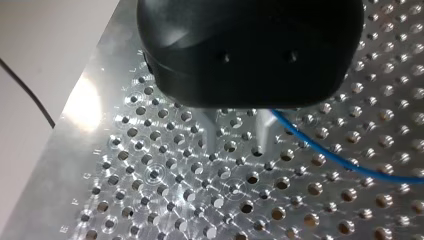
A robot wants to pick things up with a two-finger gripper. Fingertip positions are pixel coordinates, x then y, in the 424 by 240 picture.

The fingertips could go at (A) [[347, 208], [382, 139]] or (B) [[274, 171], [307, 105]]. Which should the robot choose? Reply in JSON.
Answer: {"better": "B", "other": "slips"}

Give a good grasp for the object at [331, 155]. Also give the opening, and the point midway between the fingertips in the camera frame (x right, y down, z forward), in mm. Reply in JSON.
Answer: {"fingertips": [[317, 173], [331, 133]], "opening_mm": 31, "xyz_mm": [73, 16, 205]}

